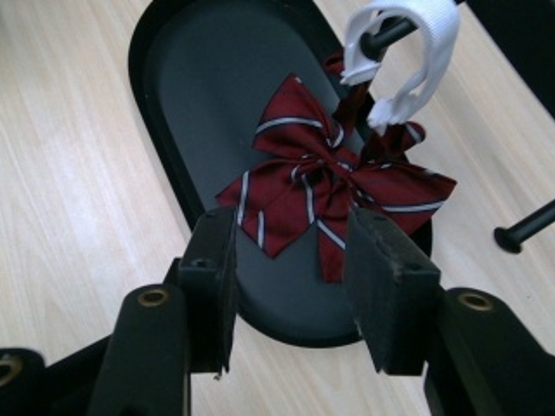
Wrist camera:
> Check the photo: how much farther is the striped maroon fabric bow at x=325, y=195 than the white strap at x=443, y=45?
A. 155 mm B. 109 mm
A
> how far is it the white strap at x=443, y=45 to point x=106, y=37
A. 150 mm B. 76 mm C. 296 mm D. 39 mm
C
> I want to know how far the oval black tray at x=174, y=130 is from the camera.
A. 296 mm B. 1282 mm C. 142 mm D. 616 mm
A
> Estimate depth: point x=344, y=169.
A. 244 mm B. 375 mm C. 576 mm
A
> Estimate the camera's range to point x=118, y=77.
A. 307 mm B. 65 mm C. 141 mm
A
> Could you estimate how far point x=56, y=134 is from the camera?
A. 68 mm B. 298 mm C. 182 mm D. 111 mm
B
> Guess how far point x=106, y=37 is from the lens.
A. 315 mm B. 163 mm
A
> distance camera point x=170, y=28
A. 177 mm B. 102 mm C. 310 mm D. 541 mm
C
